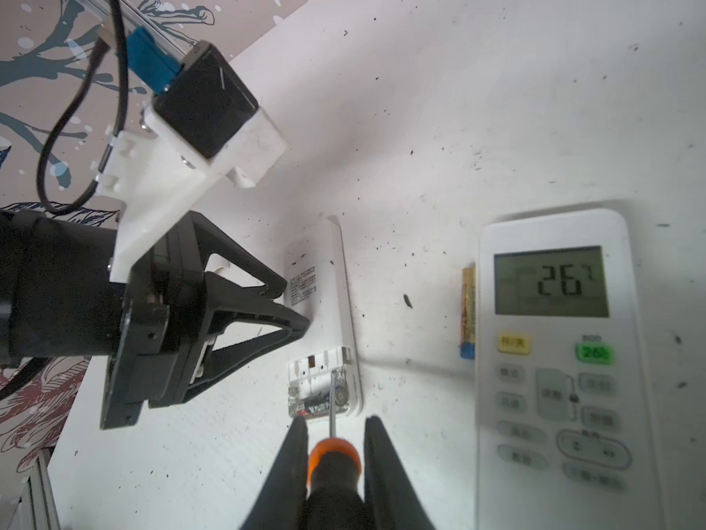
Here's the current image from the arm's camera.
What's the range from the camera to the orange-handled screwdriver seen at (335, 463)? Relative to the camera, the orange-handled screwdriver seen at (335, 463) sits at a depth of 0.073 metres.
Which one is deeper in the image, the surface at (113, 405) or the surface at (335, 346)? In terms of distance to the camera, between the surface at (335, 346) and the surface at (113, 405) the larger belongs to the surface at (335, 346).
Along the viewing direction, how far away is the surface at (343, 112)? The distance from the camera to the surface at (343, 112) is 0.276 metres.
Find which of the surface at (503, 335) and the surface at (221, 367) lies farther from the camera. Comparing the surface at (503, 335) with the surface at (221, 367), the object at greater depth is the surface at (221, 367).
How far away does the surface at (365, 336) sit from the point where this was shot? The distance from the camera to the surface at (365, 336) is 0.189 metres.
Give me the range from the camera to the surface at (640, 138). Relative to the camera, the surface at (640, 138) sits at a depth of 0.138 metres.
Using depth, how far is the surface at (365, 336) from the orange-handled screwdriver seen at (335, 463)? distance from the surface at (365, 336) to the orange-handled screwdriver seen at (335, 463) is roughly 0.116 metres
